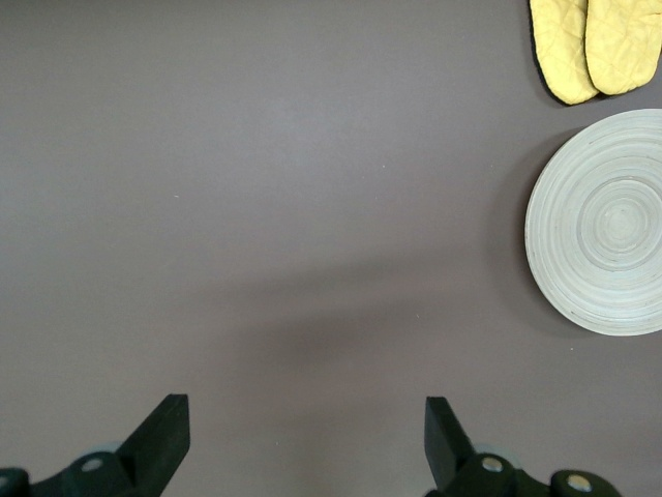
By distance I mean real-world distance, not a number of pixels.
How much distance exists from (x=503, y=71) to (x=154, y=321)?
1.892 ft

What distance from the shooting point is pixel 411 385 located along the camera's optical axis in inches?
22.91

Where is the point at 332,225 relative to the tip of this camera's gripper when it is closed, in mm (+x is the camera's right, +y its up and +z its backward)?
(8, 100, -378)

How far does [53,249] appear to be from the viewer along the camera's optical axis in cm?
54.0

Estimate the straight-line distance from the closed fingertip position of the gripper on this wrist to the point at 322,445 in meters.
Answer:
0.484

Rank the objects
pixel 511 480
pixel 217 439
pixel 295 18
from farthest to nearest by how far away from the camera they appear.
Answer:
pixel 217 439
pixel 295 18
pixel 511 480

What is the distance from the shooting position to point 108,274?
54.7 cm

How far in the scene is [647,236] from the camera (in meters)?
0.546

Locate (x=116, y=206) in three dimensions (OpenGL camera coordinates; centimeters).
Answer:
(-29.1, 6.2, -53.3)

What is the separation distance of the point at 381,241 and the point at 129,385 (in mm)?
413

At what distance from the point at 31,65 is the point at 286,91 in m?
0.322

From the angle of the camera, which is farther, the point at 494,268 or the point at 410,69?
the point at 494,268

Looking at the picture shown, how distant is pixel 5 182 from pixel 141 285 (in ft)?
0.716

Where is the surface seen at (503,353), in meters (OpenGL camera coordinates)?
(0.245, -0.146, -0.578)

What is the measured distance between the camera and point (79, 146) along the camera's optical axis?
1.704ft

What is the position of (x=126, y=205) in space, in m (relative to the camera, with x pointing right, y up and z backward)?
(-0.277, 0.063, -0.533)

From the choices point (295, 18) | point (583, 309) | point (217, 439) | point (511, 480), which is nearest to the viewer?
point (511, 480)

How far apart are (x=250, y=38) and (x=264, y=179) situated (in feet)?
0.578

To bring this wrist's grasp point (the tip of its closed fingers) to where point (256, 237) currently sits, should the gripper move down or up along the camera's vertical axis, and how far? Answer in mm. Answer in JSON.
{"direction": "up", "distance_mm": 83}

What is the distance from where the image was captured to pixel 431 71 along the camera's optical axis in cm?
51.5

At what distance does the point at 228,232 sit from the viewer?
541 mm

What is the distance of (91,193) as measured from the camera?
0.529 meters

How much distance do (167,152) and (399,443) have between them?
0.528 meters

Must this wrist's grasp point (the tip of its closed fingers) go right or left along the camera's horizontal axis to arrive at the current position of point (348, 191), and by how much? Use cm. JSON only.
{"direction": "right", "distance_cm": 2.9}

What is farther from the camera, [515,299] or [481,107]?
[515,299]

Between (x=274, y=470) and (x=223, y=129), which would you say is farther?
(x=274, y=470)

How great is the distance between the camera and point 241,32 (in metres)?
0.502
